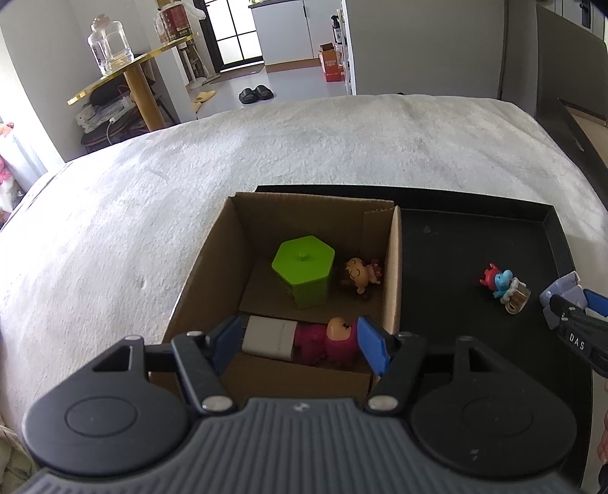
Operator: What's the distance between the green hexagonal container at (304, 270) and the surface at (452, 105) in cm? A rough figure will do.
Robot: The direct distance between the green hexagonal container at (304, 270) and the surface at (452, 105) works out to 58 cm.
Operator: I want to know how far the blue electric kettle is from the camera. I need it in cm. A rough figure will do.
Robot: I can't find the blue electric kettle in this picture.
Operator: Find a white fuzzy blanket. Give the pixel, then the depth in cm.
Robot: (304, 144), 51 cm
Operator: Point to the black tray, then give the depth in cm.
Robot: (475, 243), 29 cm
